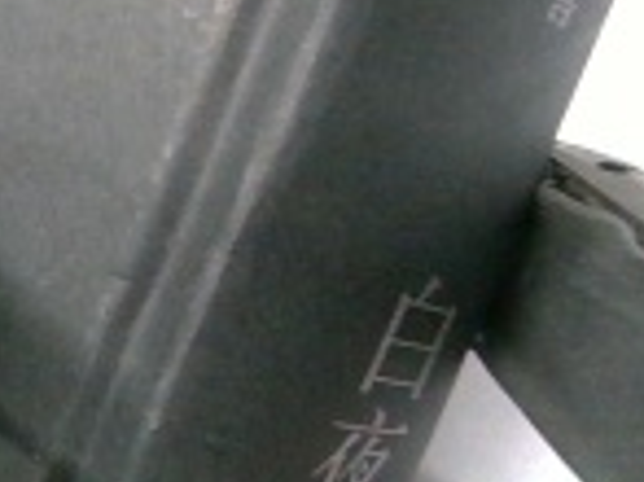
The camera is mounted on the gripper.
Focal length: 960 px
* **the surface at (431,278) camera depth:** 0.08 m.
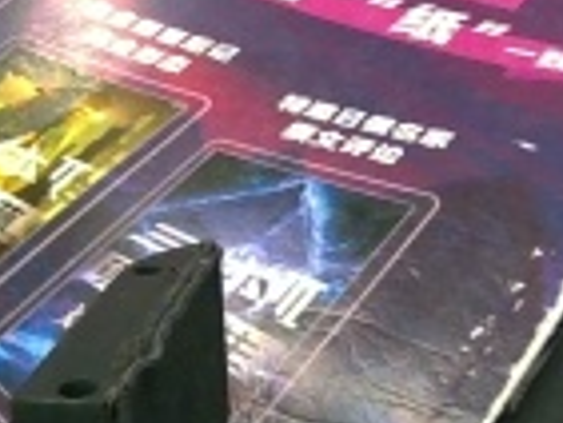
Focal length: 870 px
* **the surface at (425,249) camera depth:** 0.13 m.
